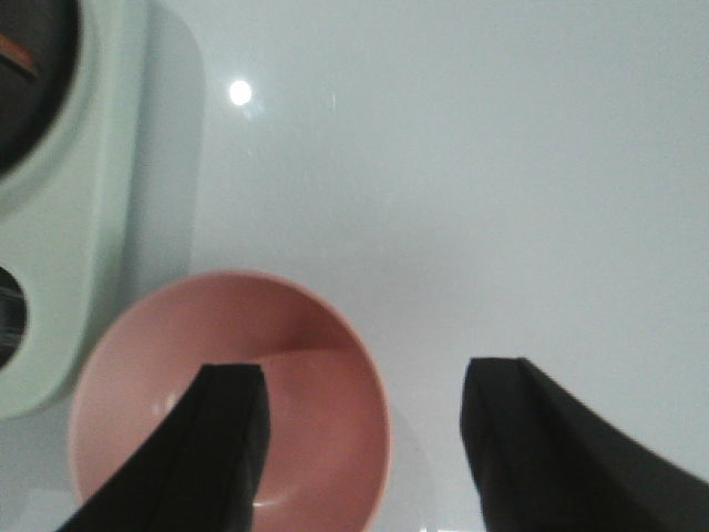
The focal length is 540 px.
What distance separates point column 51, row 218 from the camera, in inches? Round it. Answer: 10 inches
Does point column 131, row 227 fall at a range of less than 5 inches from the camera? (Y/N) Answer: N
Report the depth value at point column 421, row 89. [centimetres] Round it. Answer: 32 centimetres
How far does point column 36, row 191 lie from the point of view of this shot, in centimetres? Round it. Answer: 25 centimetres
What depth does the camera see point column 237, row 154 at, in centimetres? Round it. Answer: 31 centimetres
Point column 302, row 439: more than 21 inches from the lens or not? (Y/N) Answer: N
